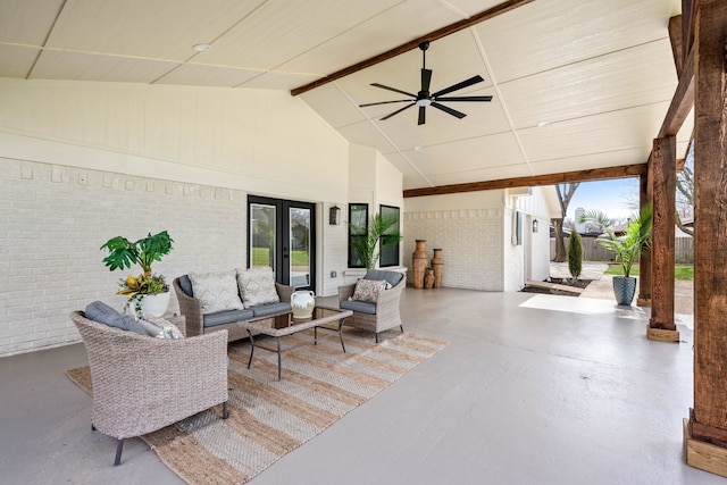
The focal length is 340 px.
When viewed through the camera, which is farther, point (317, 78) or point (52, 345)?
point (317, 78)

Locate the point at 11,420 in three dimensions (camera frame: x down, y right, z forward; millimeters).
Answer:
(1256, -2475, 2428)

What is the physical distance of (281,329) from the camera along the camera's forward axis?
325 centimetres

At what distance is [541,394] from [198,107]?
5.77 meters

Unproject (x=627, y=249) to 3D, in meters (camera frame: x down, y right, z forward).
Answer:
(0.12, 4.77, 6.23)

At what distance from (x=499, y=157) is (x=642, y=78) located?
280cm

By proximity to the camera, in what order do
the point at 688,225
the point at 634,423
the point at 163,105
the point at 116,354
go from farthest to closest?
the point at 688,225
the point at 163,105
the point at 634,423
the point at 116,354

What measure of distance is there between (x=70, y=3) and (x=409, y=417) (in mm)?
3852

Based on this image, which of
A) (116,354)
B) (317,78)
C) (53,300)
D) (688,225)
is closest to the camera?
(116,354)

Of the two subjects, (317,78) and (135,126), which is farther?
(317,78)

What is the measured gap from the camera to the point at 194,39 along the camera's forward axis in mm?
3510

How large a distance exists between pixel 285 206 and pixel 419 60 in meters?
3.59

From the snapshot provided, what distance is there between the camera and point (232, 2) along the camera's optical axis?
3.04 meters

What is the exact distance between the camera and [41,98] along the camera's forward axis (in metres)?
3.85

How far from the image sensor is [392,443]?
7.27 ft

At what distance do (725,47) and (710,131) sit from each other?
49 centimetres

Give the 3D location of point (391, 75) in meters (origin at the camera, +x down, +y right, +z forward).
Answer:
(-2.66, 0.44, 5.49)

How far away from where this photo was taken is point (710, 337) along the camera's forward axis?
2035 millimetres

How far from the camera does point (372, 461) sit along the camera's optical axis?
2.04m

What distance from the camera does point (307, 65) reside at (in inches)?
200

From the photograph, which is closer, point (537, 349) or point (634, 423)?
point (634, 423)

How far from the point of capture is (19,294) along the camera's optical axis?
3.79m

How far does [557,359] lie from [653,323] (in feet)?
6.26
